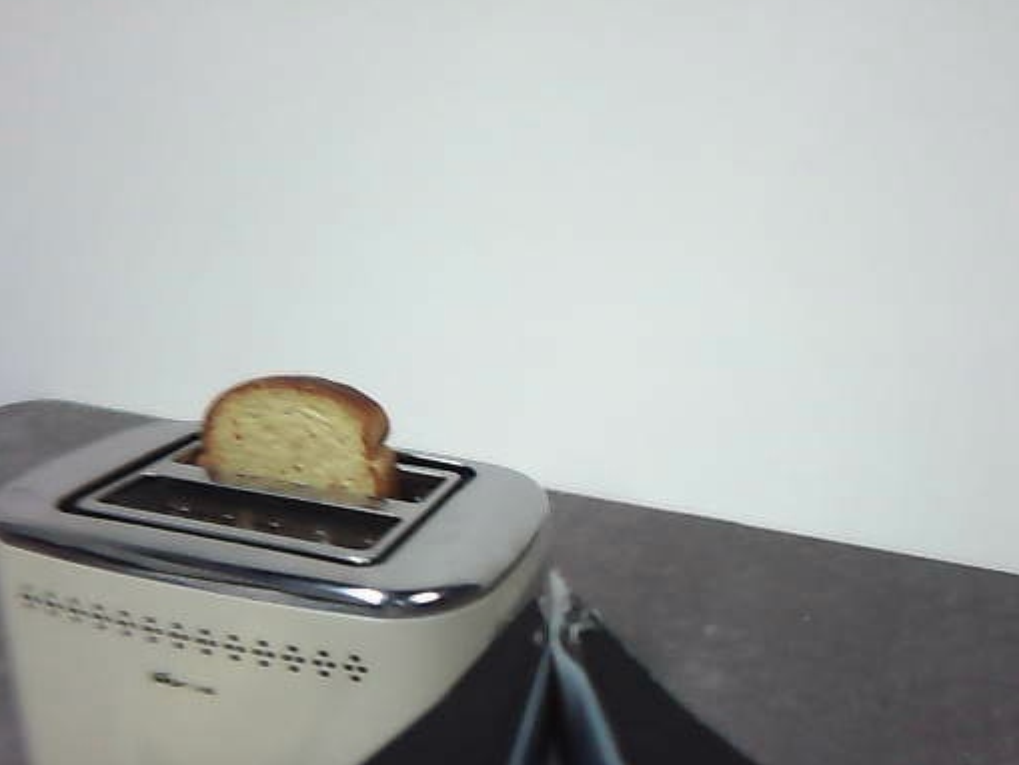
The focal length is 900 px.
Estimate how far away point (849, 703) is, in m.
0.60
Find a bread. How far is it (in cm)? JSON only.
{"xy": [303, 429], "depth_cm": 46.0}
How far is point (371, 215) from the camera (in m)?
0.84
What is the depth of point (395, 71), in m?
0.79
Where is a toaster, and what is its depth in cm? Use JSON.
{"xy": [241, 637], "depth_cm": 37.2}
